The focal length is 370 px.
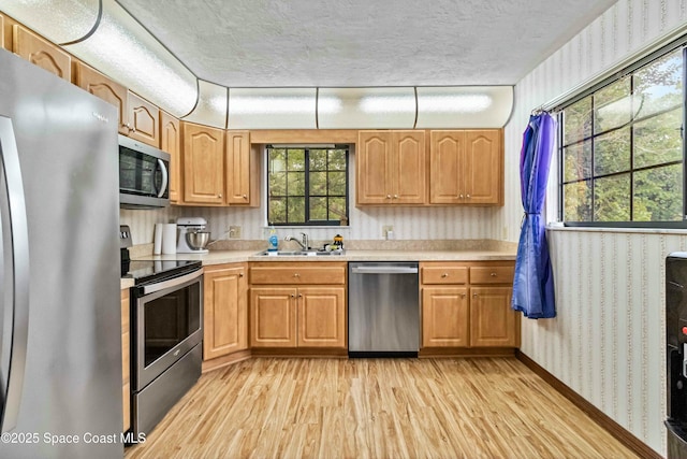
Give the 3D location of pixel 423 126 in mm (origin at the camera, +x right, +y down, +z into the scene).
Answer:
(749, -965, 3475)

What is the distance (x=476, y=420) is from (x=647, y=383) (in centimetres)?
89

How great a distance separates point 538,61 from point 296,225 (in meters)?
2.55

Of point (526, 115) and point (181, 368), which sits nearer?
point (181, 368)

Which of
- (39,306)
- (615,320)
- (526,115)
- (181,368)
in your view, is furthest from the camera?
(526,115)

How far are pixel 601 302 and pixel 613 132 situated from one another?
39.5 inches

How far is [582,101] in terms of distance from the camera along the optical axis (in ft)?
8.20

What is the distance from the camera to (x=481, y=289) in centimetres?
320

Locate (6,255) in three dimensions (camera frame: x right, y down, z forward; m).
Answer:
(-0.80, 0.06, 0.88)

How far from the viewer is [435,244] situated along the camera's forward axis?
12.5 ft

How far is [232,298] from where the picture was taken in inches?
121

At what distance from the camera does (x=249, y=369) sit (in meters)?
3.00

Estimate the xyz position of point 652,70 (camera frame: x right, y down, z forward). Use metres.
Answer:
(1.60, -0.82, 1.92)

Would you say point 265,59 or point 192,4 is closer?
point 192,4

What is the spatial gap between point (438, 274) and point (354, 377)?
111 centimetres

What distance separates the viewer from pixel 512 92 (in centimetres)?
335

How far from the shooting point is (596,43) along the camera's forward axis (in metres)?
2.22

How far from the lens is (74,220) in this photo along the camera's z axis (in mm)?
1165

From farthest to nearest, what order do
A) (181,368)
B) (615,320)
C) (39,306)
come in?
1. (181,368)
2. (615,320)
3. (39,306)

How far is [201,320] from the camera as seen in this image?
2.84 metres

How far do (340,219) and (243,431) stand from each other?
7.28ft

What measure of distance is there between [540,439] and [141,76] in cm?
329

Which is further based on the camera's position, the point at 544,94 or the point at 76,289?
the point at 544,94
